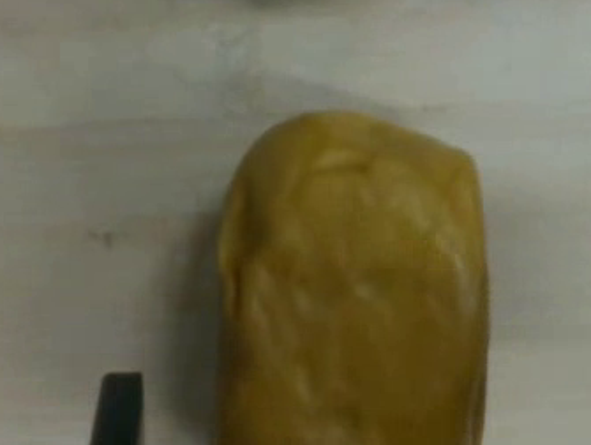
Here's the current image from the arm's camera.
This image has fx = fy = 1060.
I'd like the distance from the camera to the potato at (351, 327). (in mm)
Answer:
The potato at (351, 327) sits about 202 mm away.
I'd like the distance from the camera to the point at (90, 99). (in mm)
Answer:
The point at (90, 99) sits about 257 mm away.
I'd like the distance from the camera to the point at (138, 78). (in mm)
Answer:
The point at (138, 78) sits about 258 mm away.
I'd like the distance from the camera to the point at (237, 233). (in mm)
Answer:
The point at (237, 233) sits about 215 mm away.
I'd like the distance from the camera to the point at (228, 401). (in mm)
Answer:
The point at (228, 401) sits about 206 mm away.
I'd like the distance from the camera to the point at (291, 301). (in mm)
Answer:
The point at (291, 301) sits about 204 mm away.
